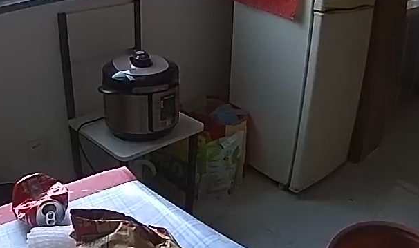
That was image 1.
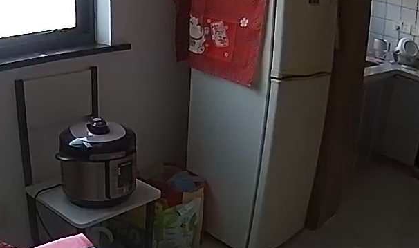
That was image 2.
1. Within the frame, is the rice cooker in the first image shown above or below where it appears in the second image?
above
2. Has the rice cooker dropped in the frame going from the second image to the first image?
no
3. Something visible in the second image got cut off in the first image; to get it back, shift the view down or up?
up
